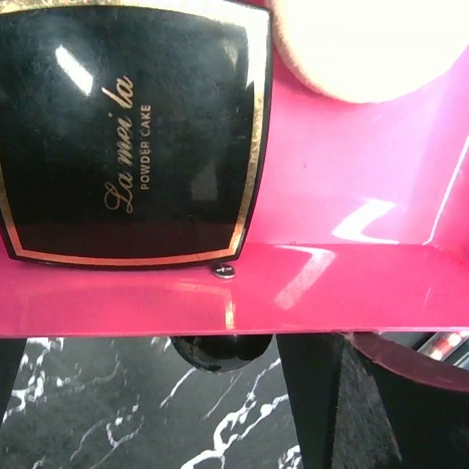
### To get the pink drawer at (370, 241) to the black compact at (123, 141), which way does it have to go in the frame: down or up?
Up

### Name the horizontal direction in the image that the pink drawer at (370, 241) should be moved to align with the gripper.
Left

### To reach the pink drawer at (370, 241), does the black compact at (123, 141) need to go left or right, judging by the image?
Right

